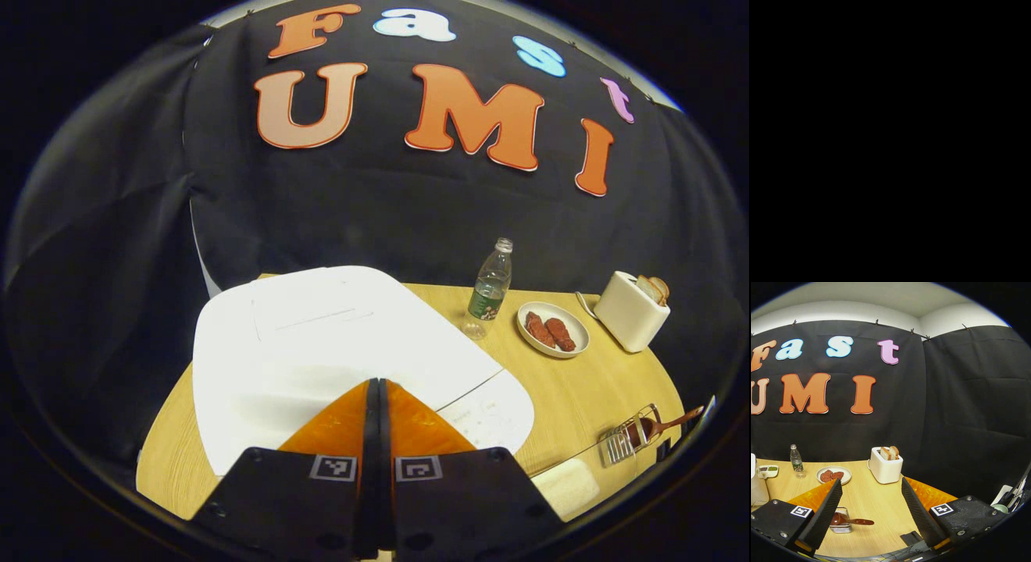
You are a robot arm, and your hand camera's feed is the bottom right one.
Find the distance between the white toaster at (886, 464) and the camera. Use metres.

~0.544 m

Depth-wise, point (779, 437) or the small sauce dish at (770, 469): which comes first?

the small sauce dish at (770, 469)

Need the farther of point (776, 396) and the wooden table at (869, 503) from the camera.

point (776, 396)

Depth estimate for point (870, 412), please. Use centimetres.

~89.9 cm

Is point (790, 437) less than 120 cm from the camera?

yes

